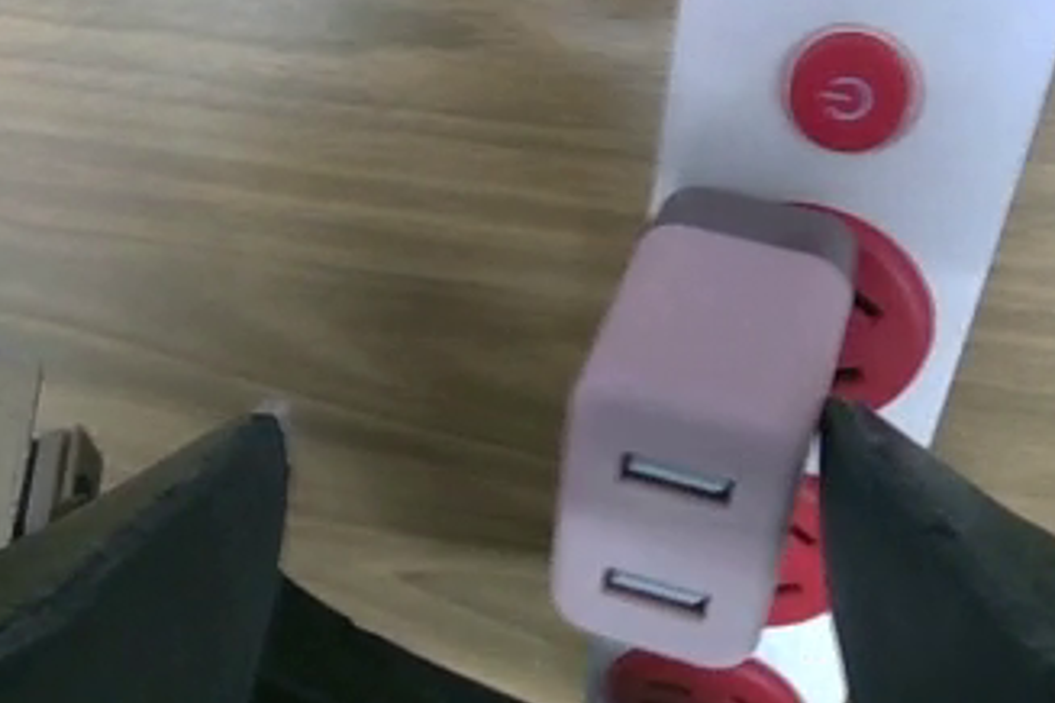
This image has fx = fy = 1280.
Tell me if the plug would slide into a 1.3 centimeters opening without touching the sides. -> no
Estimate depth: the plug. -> 14.0 centimeters or so.
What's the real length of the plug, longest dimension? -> I'd guess 5.7 centimeters.
